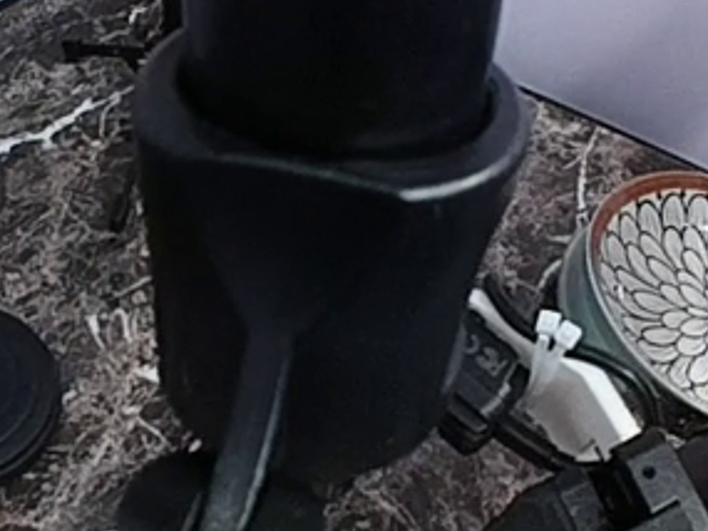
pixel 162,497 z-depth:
8.6 cm
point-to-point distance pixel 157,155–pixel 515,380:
17.0 cm
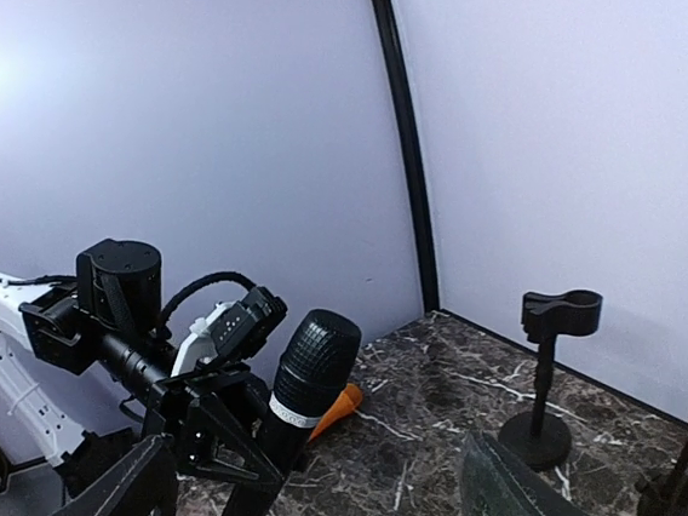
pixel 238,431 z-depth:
24.7 cm
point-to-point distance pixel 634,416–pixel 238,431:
58.7 cm
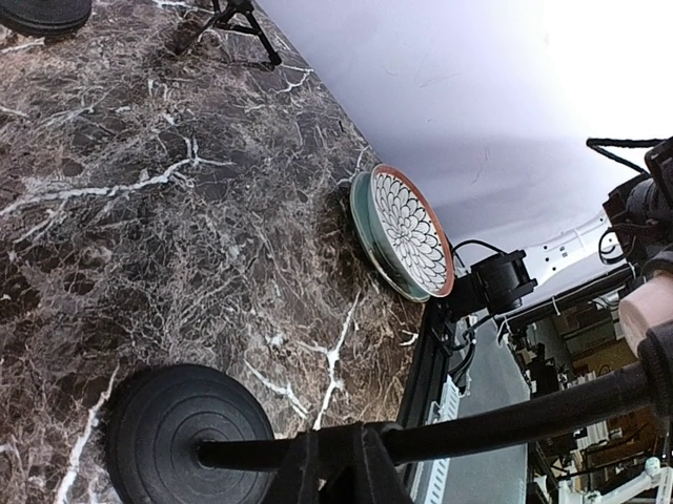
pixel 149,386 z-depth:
17.8 cm
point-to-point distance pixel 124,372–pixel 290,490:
16.6 cm
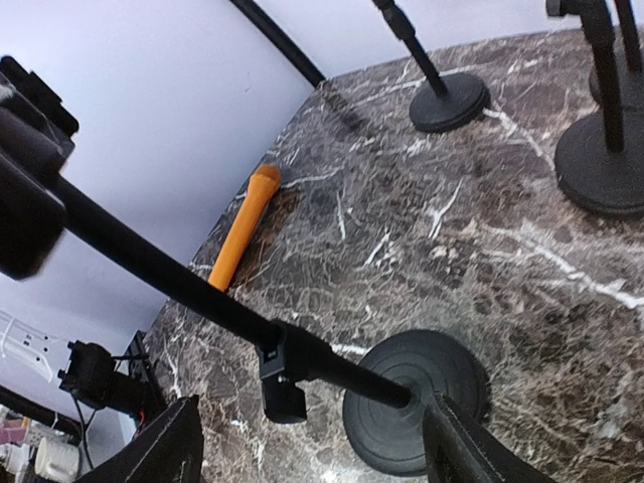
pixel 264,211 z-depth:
55.7 cm
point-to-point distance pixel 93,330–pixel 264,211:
44.6 cm
